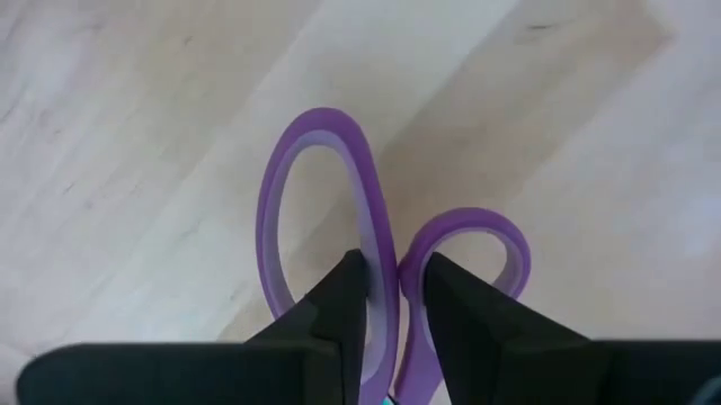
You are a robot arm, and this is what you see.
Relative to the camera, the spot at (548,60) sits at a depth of 121 mm.
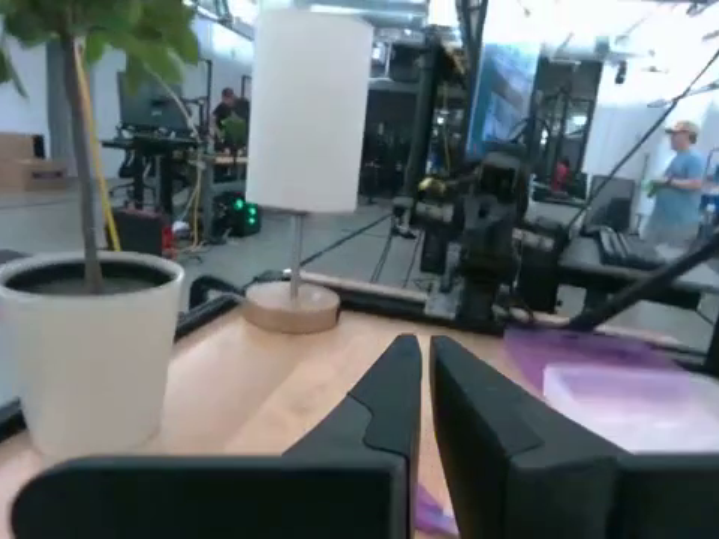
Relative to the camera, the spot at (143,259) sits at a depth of 456 mm.
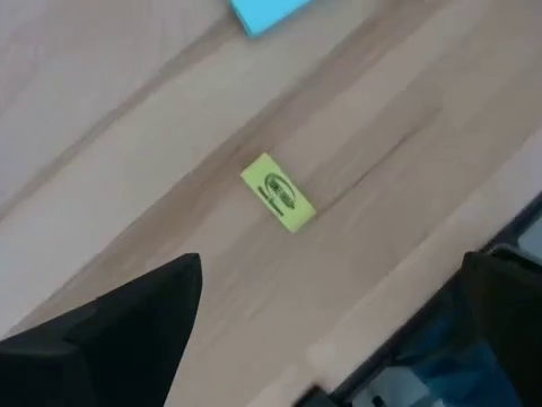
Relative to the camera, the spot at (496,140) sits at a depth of 242 mm.
